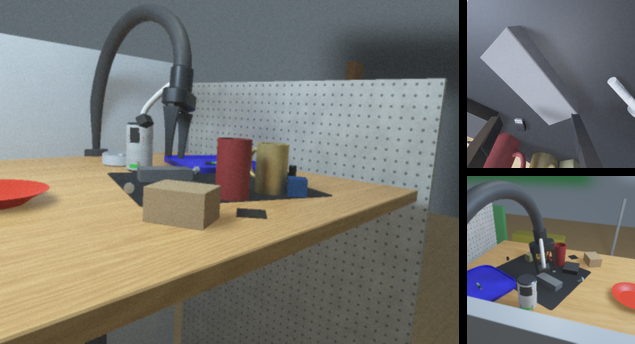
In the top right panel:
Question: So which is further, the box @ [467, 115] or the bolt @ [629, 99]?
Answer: My answer is the box.

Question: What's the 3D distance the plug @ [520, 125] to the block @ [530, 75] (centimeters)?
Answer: Approximately 12.4 centimeters.

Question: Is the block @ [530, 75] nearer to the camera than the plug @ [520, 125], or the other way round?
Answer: The block, it seems.

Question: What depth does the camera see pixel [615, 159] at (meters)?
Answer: Close to 0.209 meters.

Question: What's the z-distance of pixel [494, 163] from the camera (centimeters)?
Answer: I'd estimate 18.1 centimeters.

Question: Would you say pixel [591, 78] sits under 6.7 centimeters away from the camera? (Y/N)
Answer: N

